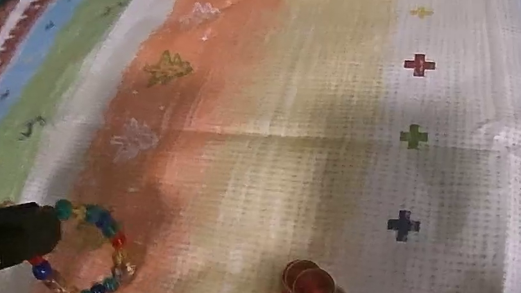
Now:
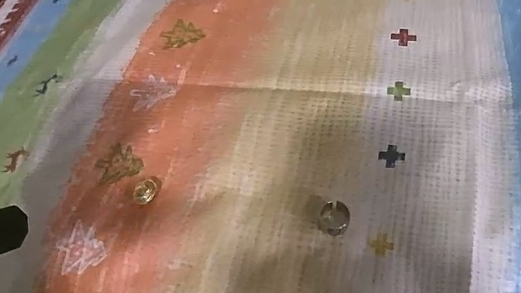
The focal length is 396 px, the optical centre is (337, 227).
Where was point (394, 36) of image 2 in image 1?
[408, 64]
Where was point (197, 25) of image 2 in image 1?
[184, 56]
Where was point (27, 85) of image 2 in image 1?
[15, 126]
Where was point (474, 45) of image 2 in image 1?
[504, 73]
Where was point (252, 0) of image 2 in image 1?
[245, 24]
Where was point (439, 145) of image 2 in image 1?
[462, 209]
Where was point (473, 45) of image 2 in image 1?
[503, 73]
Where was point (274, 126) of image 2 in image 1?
[265, 186]
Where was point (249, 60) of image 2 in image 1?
[239, 100]
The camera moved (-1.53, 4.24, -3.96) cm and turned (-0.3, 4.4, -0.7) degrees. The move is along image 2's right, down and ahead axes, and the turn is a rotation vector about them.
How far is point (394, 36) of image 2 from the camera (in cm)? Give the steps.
In image 1: (408, 64)
Lens distortion: too large to triangulate
Depth ≈ 28.1 cm
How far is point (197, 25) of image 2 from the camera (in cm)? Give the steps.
In image 1: (184, 56)
Lens distortion: too large to triangulate
Depth ≈ 30.2 cm
